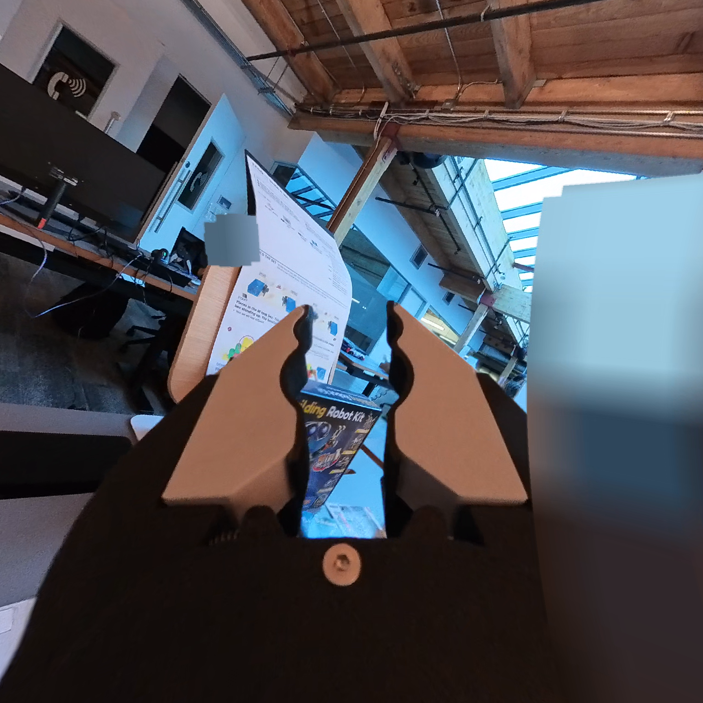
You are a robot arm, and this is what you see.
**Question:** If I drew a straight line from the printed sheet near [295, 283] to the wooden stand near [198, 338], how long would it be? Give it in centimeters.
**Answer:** About 19.4 centimeters

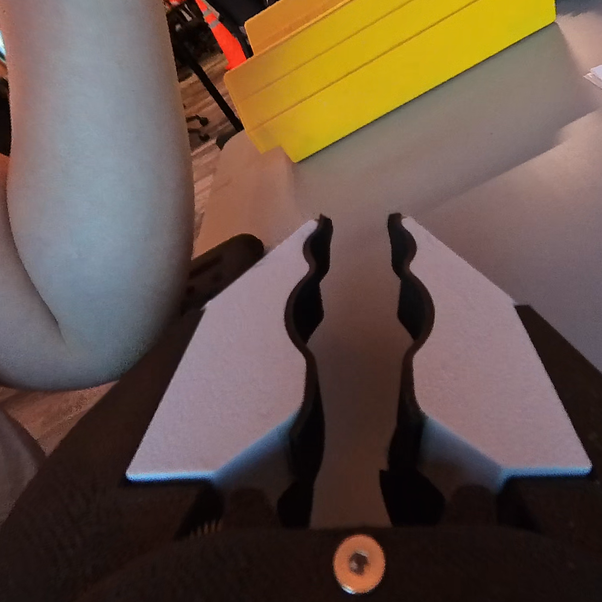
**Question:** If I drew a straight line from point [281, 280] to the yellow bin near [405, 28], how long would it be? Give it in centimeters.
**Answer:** About 32.5 centimeters

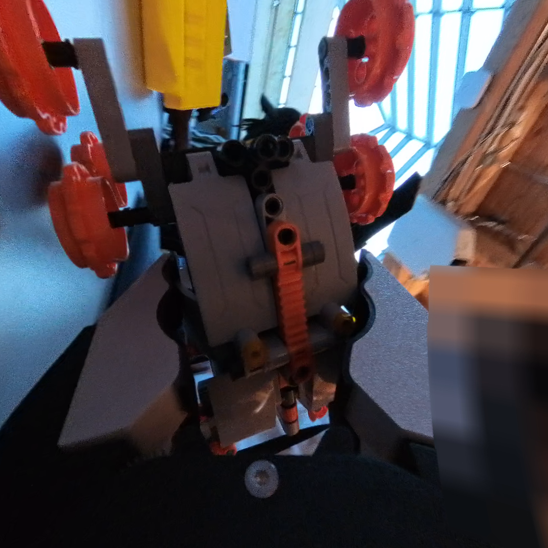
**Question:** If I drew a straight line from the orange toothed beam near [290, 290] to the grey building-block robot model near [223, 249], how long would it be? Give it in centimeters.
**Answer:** About 2.5 centimeters

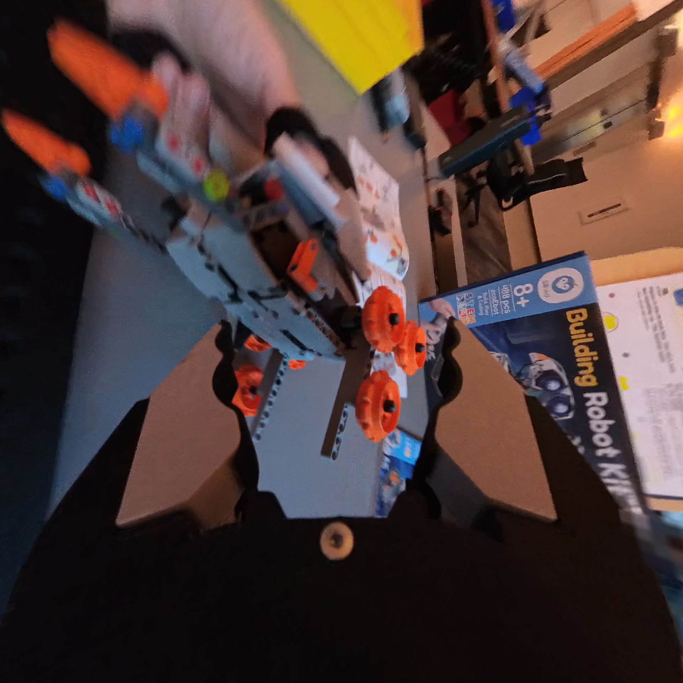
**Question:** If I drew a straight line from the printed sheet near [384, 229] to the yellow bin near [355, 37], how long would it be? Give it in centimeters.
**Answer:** About 25.2 centimeters

